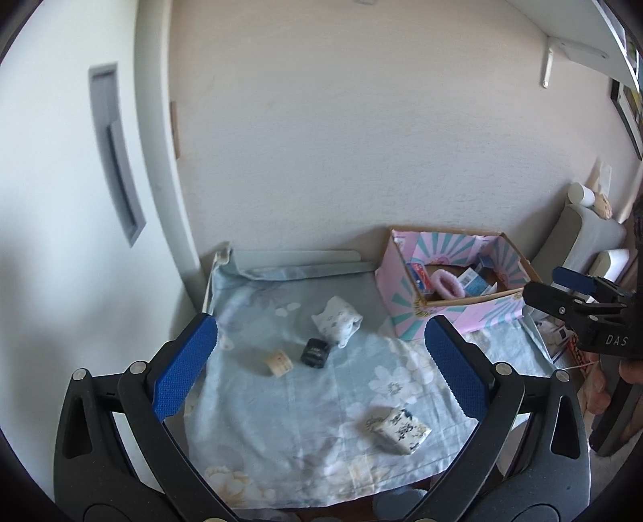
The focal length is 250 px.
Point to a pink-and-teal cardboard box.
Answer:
(426, 317)

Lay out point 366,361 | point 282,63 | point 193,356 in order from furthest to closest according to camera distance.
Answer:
1. point 366,361
2. point 282,63
3. point 193,356

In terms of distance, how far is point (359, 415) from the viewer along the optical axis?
0.992ft

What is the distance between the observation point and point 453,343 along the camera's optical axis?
0.264 feet

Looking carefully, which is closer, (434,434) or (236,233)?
(434,434)

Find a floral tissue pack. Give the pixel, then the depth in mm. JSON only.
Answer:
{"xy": [400, 432], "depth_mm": 269}

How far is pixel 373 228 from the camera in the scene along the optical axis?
43.8 cm

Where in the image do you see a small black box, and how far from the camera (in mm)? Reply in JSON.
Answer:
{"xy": [315, 353], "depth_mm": 339}

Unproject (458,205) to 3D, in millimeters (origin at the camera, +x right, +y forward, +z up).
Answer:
(279, 435, 109)

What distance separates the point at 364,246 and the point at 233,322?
273 millimetres

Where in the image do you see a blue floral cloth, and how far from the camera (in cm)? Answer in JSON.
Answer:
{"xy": [321, 401], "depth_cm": 31.3}

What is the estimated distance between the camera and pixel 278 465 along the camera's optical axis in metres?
0.240

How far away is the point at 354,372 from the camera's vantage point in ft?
1.128

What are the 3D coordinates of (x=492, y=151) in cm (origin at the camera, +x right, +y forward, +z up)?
(33.0, 35.5, 20.7)

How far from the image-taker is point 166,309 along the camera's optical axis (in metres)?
0.335

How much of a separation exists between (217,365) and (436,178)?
48.1 centimetres

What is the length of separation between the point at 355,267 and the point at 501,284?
1.164ft

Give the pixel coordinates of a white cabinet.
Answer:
(60, 241)

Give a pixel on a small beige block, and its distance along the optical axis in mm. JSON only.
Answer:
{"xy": [278, 363], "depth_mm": 340}

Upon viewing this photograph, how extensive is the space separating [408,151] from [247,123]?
0.799ft

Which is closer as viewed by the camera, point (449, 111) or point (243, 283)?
point (449, 111)

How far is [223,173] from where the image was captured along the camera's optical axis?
319mm

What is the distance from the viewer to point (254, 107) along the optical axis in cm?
26.5
